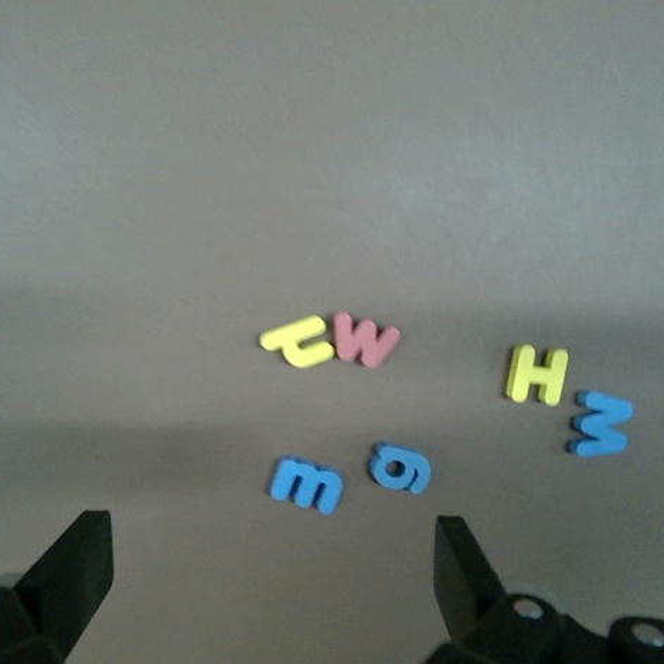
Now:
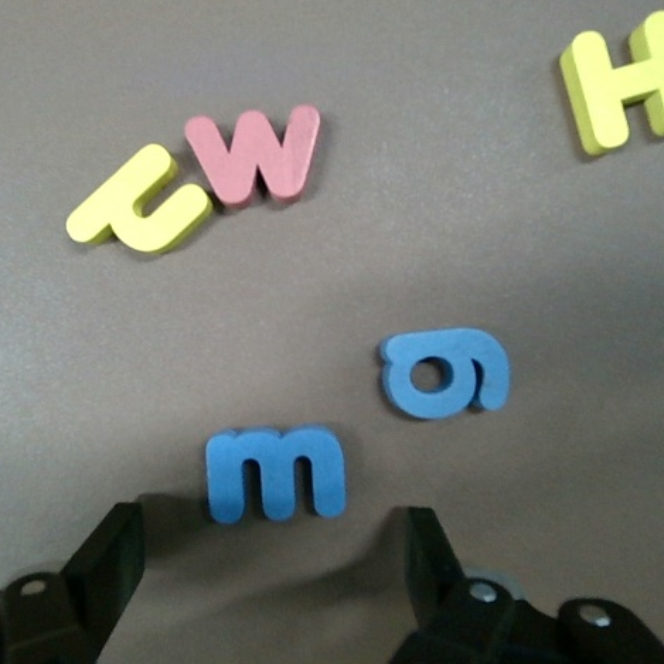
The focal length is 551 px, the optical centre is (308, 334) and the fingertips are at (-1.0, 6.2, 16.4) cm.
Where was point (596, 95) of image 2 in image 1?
[520, 374]
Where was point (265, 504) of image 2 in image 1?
[297, 497]
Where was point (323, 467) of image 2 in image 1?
[330, 491]
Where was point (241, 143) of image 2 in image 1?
[358, 333]
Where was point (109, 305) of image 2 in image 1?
[264, 380]
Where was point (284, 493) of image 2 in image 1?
[308, 496]
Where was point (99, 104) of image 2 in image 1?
[299, 284]
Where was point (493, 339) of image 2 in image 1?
[428, 463]
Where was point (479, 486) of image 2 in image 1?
[393, 524]
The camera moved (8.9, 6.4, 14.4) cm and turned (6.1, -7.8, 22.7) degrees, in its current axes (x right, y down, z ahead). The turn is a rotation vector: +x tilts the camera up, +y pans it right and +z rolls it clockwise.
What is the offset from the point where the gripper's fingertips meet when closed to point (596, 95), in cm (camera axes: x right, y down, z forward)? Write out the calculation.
In image 1: (520, 374)
Lens distortion: small
With the camera's turn undone = (520, 374) rotated by (-6.1, 7.8, -22.7) degrees = (622, 330)
Shift in y = 330 - 95 = 235 px
Pixels from centre = 330 - 334 = -4 px
Depth = (focal length · move down - pixels from centre · move ahead) / shift = (551 · 6.4 - (-4) · 14.4) / 235 = (3526.4 - (-57.6)) / 235 = 3584 / 235 = 15.3 cm
Right of the camera = (x - centre x) · depth / focal length = (596 - 308) · 15.3 / 551 = 8.0 cm
Down from the camera = (y - centre y) · depth / focal length = (95 - 334) · 15.3 / 551 = -6.6 cm
Offset = (right, down, depth) - fingertips = (8.0, -6.6, 15.3) - (-1.0, 6.2, 16.4) = (9.0, -12.8, -1.1) cm
Between the fingers? no
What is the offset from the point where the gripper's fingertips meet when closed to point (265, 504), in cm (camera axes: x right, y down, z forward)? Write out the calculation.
In image 1: (297, 497)
Lens distortion: small
With the camera's turn undone = (297, 497) rotated by (-6.1, 7.8, -22.7) degrees = (451, 541)
Shift in x = 451 - 265 = 186 px
Pixels from centre = 451 - 308 = 143 px
Depth = (focal length · move right - pixels from centre · move ahead) / shift = (551 · 8.9 - 143 · 14.4) / 186 = (4903.9 - 2059.2) / 186 = 2844.7 / 186 = 15.3 cm
Right of the camera = (x - centre x) · depth / focal length = (265 - 308) · 15.3 / 551 = -1.2 cm
Down from the camera = (y - centre y) · depth / focal length = (504 - 334) · 15.3 / 551 = 4.7 cm
Offset = (right, down, depth) - fingertips = (-1.2, 4.7, 15.3) - (-1.0, 6.2, 16.4) = (-0.2, -1.5, -1.1) cm
Between the fingers? maybe
